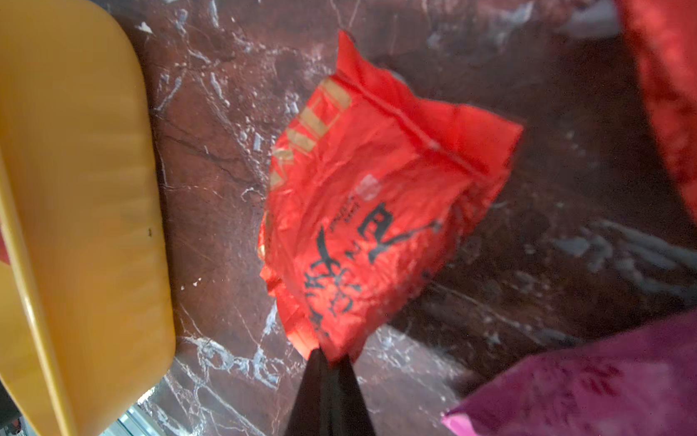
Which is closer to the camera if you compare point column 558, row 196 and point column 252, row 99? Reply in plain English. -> Comparing how far point column 558, row 196 and point column 252, row 99 are from the camera, the nearer is point column 558, row 196.
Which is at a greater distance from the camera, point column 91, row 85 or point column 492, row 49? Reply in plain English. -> Looking at point column 91, row 85 and point column 492, row 49, the one further back is point column 91, row 85.
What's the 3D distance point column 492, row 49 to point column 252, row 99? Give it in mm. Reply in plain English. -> Measured in 3D, the distance from point column 492, row 49 to point column 252, row 99 is 86 mm.
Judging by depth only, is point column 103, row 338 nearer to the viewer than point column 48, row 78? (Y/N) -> N.
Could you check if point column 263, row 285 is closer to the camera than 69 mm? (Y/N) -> N.
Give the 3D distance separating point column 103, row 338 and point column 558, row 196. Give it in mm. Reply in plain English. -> Point column 558, row 196 lies at a distance from point column 103, row 338 of about 193 mm.
